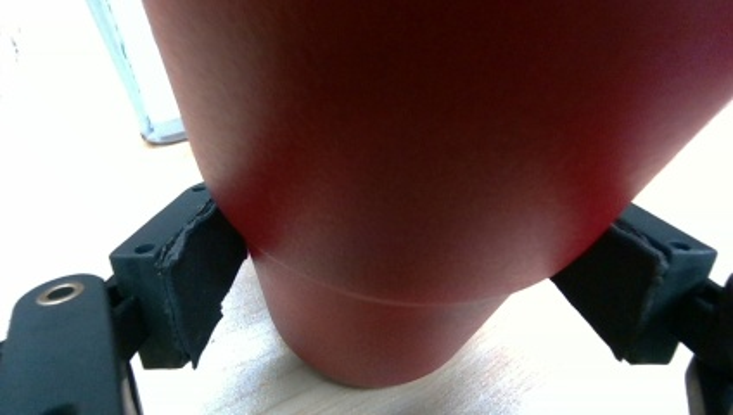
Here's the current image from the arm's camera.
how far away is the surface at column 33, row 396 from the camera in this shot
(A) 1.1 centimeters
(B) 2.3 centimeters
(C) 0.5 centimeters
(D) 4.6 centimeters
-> D
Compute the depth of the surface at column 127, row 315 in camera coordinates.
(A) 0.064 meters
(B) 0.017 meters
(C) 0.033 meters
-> A
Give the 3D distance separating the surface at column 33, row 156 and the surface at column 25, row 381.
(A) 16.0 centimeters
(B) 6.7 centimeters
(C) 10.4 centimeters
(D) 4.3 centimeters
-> A
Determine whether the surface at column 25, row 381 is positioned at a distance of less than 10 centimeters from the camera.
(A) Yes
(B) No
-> A
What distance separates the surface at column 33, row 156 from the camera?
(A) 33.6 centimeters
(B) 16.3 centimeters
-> B
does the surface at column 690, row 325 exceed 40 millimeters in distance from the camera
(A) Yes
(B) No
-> A
